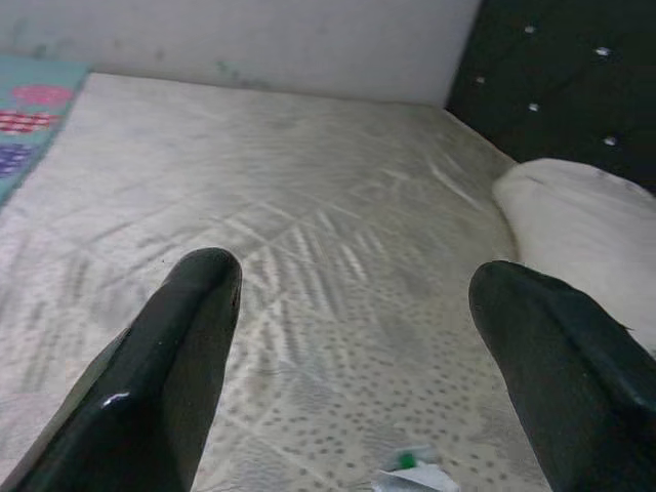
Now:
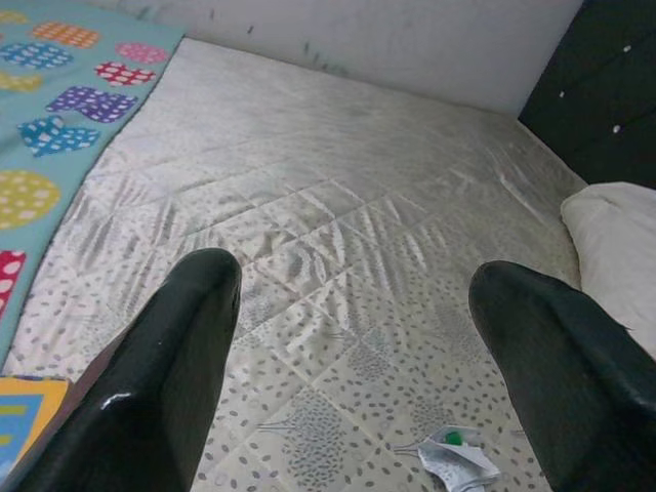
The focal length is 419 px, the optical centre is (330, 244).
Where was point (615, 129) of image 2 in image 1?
[533, 107]
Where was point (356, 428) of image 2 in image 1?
[303, 472]
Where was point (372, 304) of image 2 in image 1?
[311, 329]
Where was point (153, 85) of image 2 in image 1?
[56, 128]
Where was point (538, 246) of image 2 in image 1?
[477, 234]
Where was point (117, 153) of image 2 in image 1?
[16, 210]
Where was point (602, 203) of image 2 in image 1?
[529, 182]
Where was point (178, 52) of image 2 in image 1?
[83, 89]
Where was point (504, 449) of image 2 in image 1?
[463, 458]
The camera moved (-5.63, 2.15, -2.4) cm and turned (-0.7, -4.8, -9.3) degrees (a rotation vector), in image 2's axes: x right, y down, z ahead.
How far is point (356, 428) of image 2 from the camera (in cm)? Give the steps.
Match in image 1: (303, 472)
Lens distortion: small
Corrected for the turn = (303, 472) rotated by (0.7, 4.8, 9.3) degrees = (302, 460)
Disparity in x = 302 - 356 = -54 px
Pixels from centre = 302 - 330 = -28 px
Depth = (focal length · move right - pixels from centre · move ahead) / disparity = (419 · (-5.63) - (-28) · (-2.4)) / (-54) = (-2358.97 - 67.2) / (-54) = -2426.17 / (-54) = 44.9 cm
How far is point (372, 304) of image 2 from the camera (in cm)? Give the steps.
Match in image 1: (311, 329)
Lens distortion: small
Corrected for the turn = (311, 329) rotated by (0.7, 4.8, 9.3) degrees = (333, 322)
Disparity in x = 333 - 372 = -39 px
Pixels from centre = 333 - 330 = 3 px
Depth = (focal length · move right - pixels from centre · move ahead) / disparity = (419 · (-5.63) - 3 · (-2.4)) / (-39) = (-2358.97 - (-7.2)) / (-39) = -2351.77 / (-39) = 60.3 cm
